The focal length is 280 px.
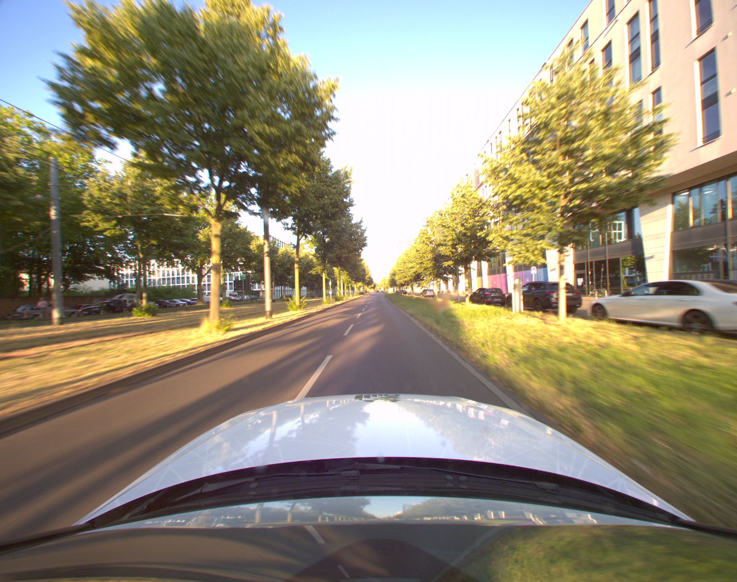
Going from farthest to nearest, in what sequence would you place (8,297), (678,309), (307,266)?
1. (307,266)
2. (8,297)
3. (678,309)

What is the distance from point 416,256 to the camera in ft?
102

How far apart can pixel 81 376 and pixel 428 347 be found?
6879 mm

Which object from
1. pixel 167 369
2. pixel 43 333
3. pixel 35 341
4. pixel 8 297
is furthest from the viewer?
pixel 8 297

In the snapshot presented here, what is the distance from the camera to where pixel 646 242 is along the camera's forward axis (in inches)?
775

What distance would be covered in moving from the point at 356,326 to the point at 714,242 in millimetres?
21173

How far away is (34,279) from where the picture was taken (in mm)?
34953

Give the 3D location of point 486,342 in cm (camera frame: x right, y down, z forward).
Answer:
(274, 128, 665)

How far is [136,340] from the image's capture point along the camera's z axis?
873 cm

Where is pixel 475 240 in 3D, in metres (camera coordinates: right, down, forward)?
(6.53, -3.10, 17.73)

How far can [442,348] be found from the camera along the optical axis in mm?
7031

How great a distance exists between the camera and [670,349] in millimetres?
5314

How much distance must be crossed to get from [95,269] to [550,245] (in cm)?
5224

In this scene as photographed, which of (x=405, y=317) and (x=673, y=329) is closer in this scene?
(x=673, y=329)

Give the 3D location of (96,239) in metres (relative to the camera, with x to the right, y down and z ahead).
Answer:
(-32.56, -5.74, 32.37)

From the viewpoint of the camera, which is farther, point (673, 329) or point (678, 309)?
point (673, 329)

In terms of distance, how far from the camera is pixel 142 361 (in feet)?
18.1

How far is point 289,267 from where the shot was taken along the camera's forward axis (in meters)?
47.8

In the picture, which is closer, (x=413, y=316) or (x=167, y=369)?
(x=167, y=369)

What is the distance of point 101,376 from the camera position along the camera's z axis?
15.1 ft

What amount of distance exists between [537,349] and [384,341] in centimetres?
391

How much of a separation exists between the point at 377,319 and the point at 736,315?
11.3m

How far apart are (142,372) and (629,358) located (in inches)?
347
